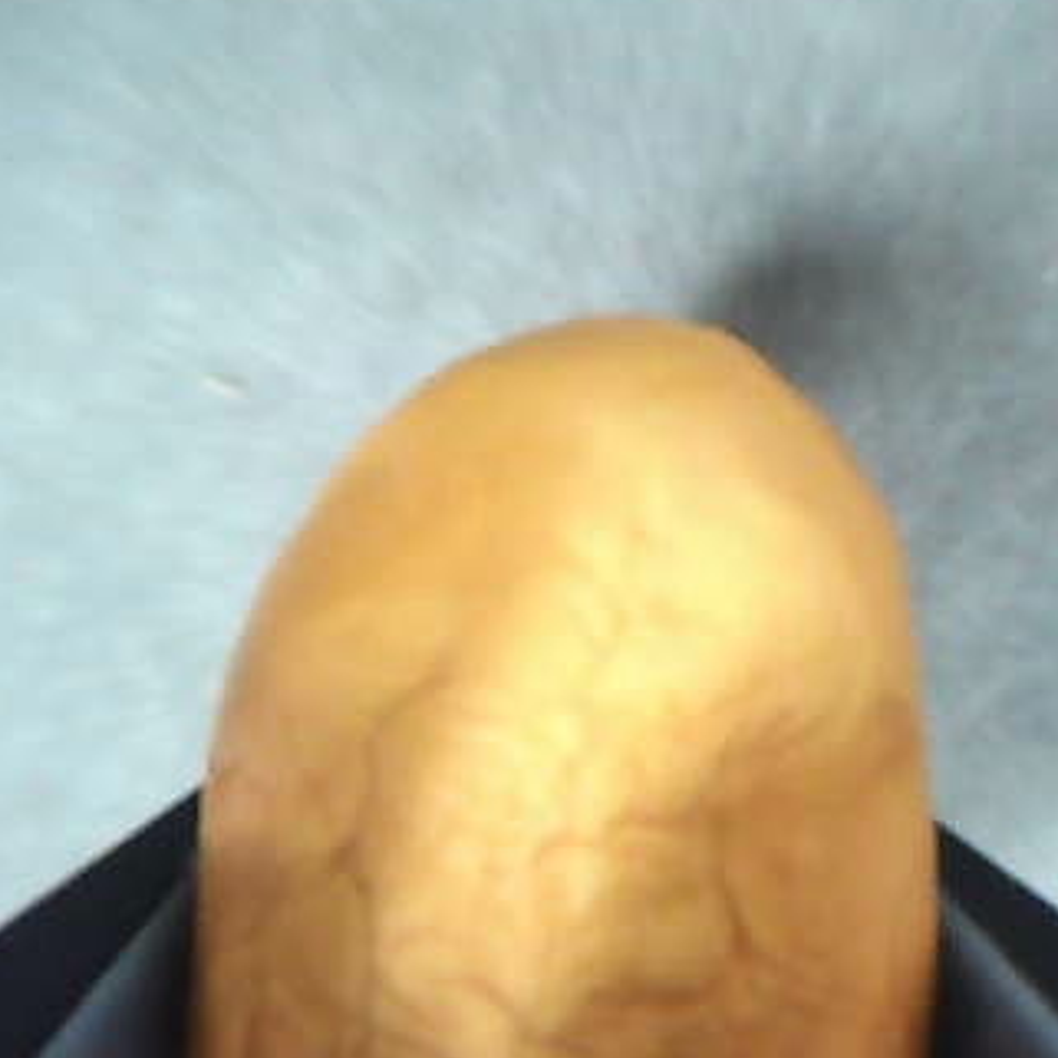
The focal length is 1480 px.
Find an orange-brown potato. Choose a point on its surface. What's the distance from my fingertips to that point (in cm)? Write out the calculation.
Where the fingertips would meet: at (565, 812), depth ~ 13.4 cm
Orange-brown potato: at (565, 908), depth ~ 7.8 cm
Ahead = object depth - fingertip depth = 7.8 - 13.4 = -5.6 cm
Right of the fingertips ~ 0.0 cm
Down from the fingertips ~ -0.6 cm
Straight-line distance = sqrt(ahead**2 + right**2 + down**2) = sqrt((-5.6)**2 + 0.0**2 + (-0.6)**2) = 5.6 cm
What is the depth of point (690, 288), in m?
0.174
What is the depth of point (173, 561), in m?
0.188
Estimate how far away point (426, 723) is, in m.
0.083
